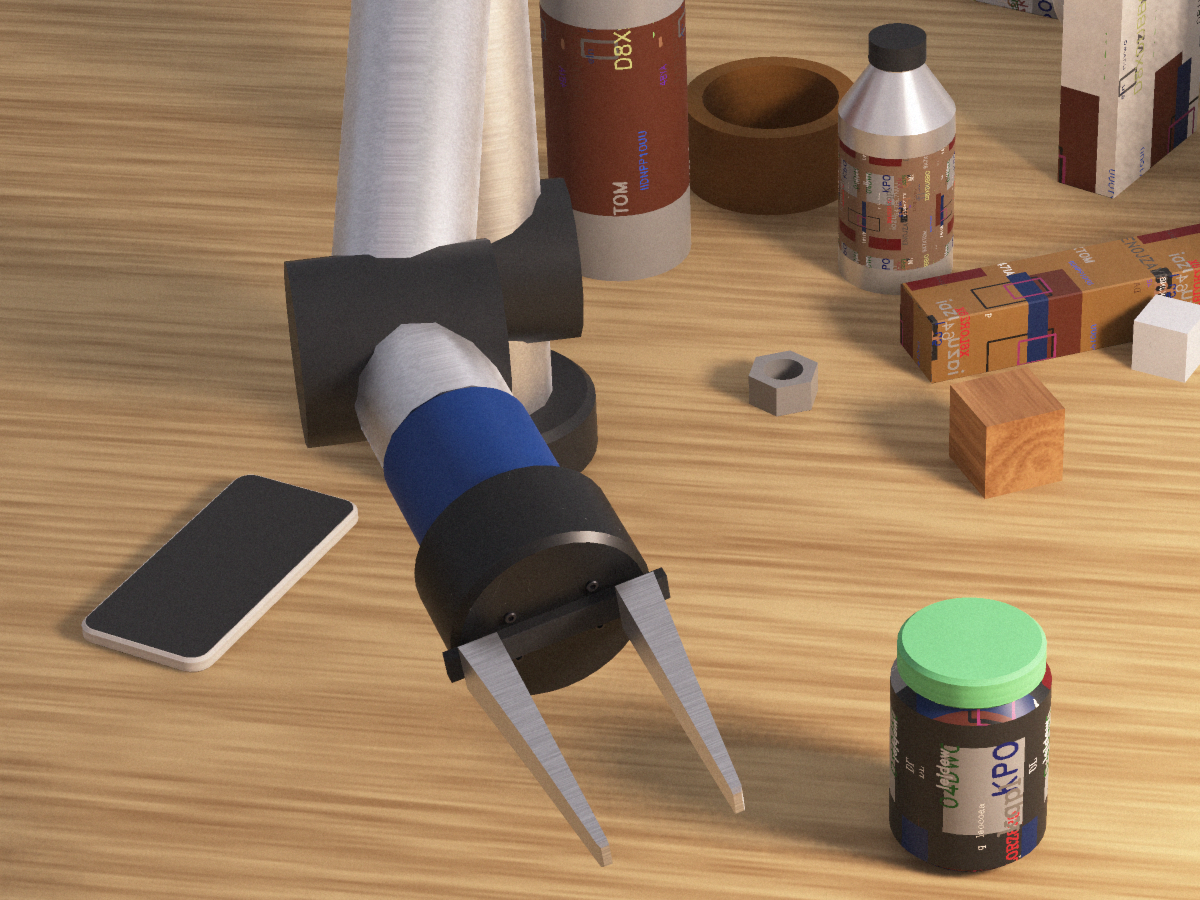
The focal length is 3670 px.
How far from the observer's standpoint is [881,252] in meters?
1.933

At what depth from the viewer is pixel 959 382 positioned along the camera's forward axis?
1.871 metres

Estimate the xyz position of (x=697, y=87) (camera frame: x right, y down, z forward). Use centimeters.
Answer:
(5.4, -20.2, 204.9)

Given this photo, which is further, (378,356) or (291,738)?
(291,738)

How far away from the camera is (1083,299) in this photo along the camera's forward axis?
1.872 meters

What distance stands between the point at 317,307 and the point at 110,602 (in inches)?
11.20

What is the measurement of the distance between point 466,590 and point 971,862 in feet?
0.922

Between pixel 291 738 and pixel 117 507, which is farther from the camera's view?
pixel 117 507

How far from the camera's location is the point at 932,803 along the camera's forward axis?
152.5 cm

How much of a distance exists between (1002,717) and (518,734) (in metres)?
0.239

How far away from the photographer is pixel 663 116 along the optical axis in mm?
1925

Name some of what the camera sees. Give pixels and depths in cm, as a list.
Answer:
- phone (220, 573): 173.7 cm

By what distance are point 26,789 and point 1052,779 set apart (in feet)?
1.477

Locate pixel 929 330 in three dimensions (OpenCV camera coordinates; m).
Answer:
(0.167, -0.060, 1.856)

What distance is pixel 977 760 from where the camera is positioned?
1.507m

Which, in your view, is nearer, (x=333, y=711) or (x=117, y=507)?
(x=333, y=711)

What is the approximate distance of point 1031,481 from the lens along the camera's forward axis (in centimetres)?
178.6

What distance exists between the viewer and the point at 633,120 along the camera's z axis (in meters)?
1.917
